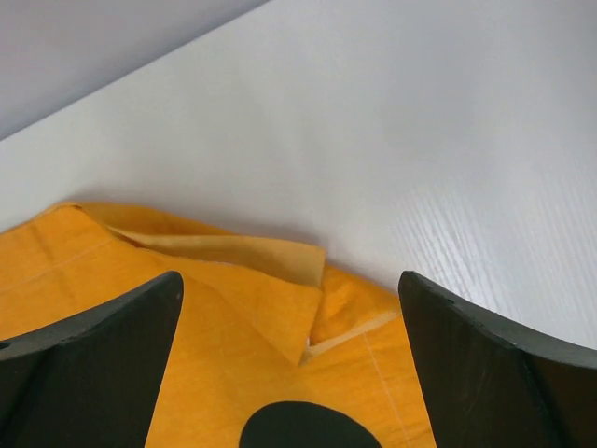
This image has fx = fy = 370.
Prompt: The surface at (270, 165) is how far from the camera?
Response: 30.3 centimeters.

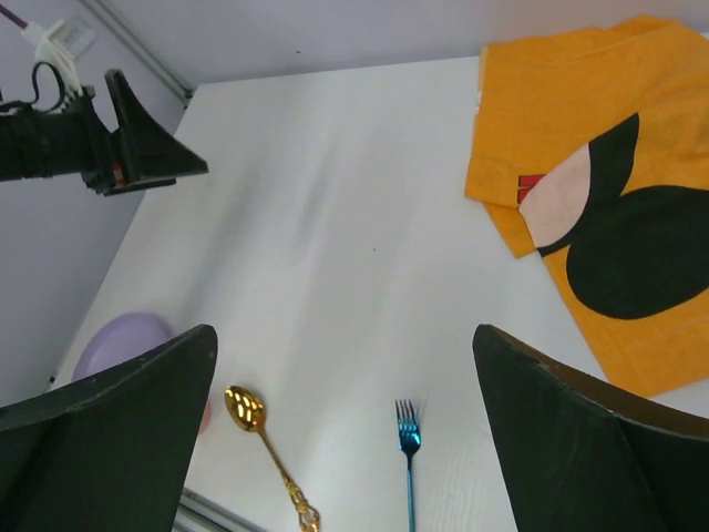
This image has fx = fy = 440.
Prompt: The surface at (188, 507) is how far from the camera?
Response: 55.0 centimeters.

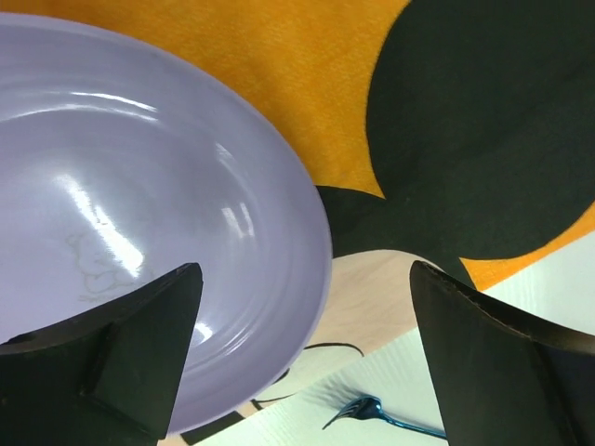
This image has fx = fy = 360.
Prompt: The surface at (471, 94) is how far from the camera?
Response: 16.3 centimeters.

